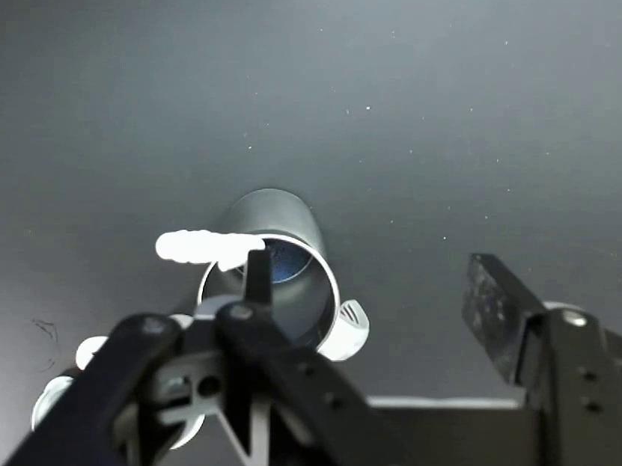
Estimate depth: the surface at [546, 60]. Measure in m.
0.545m.

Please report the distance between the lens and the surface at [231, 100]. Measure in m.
0.532m.

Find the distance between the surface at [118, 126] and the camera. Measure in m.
0.529m.

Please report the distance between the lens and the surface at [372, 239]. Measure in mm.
567mm.

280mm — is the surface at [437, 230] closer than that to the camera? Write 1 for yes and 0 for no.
0

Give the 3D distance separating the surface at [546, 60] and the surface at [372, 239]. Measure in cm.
24.1cm.

